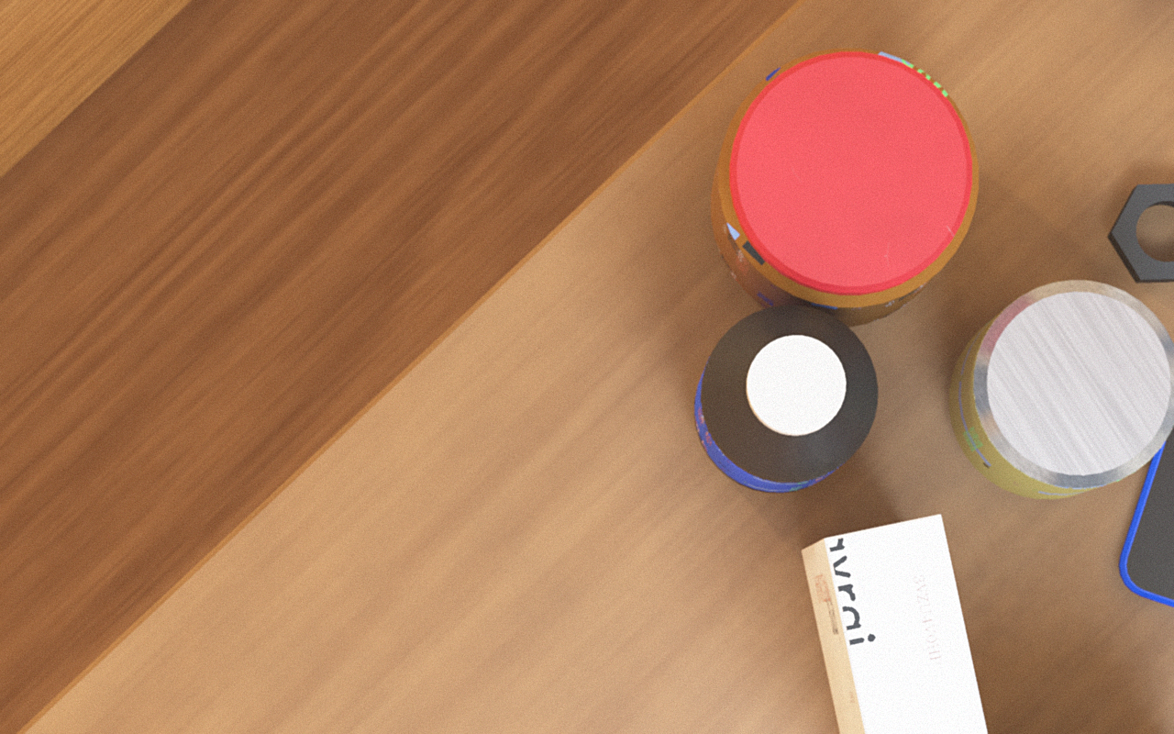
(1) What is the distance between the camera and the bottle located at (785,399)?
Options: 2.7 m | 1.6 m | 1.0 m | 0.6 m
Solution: 1.6 m
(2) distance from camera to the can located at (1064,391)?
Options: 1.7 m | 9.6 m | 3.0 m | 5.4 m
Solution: 1.7 m
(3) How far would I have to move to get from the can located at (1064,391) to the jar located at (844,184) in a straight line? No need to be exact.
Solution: 0.1 m
